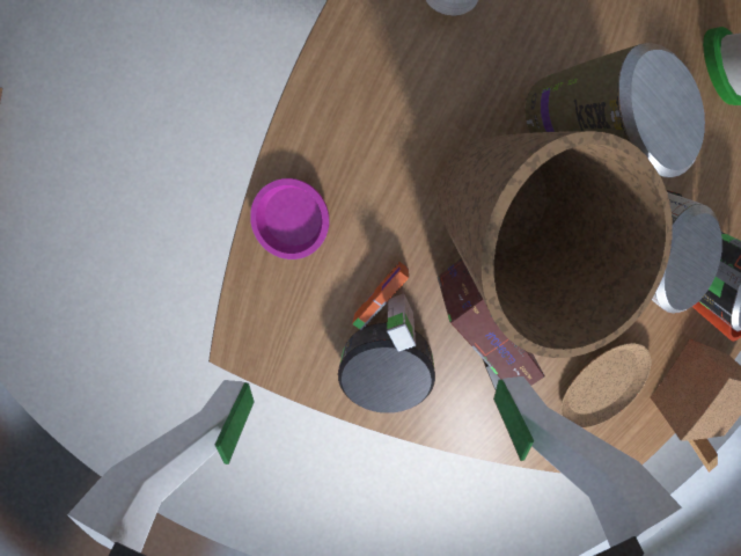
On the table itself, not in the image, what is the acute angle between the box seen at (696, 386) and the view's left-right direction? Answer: 15°
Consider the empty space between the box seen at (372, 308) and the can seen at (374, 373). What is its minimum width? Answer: 0.006 meters
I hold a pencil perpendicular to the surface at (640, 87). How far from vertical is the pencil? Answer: 0°
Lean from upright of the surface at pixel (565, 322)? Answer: 0°
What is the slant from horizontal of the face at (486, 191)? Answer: 90°
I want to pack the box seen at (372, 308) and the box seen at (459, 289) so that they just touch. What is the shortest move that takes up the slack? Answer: 0.025 meters
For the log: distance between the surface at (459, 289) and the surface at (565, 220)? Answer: 0.092 meters
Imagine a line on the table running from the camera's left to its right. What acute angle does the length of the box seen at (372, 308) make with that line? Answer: 53°
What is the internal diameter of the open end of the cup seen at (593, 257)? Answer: 0.086 meters
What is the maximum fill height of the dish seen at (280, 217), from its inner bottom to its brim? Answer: 0.011 meters
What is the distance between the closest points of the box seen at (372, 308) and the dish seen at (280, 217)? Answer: 0.058 meters
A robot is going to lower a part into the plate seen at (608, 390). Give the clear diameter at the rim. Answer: 0.127 meters
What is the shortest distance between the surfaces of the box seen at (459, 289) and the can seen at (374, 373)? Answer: 0.044 meters
